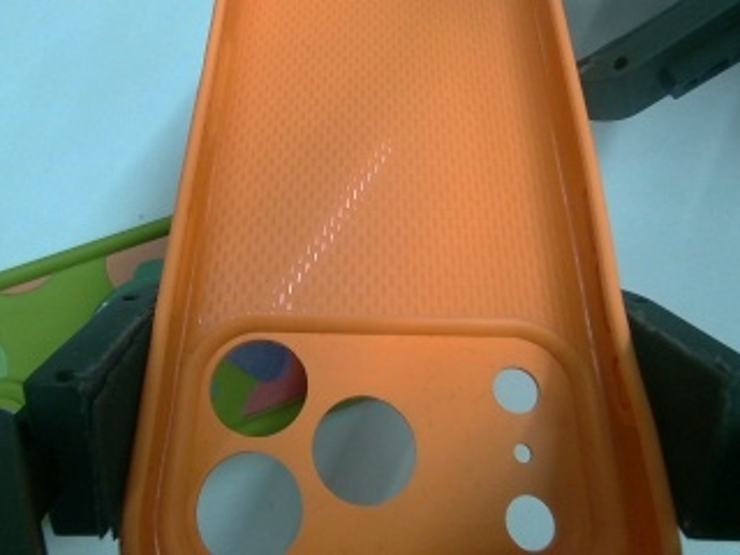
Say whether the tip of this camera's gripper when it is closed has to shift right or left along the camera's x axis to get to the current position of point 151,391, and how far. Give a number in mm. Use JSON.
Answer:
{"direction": "left", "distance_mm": 33}

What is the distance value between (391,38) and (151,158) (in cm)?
11.1

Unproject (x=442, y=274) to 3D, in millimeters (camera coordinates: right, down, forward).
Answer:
(12, -1, 87)

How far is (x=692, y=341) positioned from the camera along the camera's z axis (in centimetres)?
7.4

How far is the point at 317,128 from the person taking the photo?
3.81 inches

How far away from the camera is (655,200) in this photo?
18.8 cm

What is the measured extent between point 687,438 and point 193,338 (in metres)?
0.073

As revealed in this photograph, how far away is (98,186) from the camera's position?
173 millimetres

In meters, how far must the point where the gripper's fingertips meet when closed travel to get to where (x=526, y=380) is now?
0.073

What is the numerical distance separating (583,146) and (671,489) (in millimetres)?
57

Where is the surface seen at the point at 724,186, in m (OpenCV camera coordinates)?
(0.129, -0.033, 0.192)

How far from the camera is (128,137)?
18.0 cm

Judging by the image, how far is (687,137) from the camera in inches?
7.80

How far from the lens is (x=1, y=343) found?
141mm

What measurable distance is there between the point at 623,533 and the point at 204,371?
0.066 metres

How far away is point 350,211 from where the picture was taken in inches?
3.56

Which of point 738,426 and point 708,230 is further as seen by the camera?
point 708,230

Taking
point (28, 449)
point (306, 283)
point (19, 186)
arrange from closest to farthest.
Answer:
1. point (28, 449)
2. point (306, 283)
3. point (19, 186)

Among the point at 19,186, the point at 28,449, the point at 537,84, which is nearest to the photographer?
the point at 28,449

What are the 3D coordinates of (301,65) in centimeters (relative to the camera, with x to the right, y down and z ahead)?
(-1.4, -4.3, 10.2)

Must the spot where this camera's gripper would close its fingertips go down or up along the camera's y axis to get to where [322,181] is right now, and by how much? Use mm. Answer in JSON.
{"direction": "up", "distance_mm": 25}

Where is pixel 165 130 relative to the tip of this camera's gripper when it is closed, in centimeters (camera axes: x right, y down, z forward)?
(-7.7, -6.3, 6.8)

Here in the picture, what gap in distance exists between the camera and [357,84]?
10.1 centimetres

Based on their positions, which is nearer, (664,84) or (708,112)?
(664,84)

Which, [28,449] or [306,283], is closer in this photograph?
[28,449]
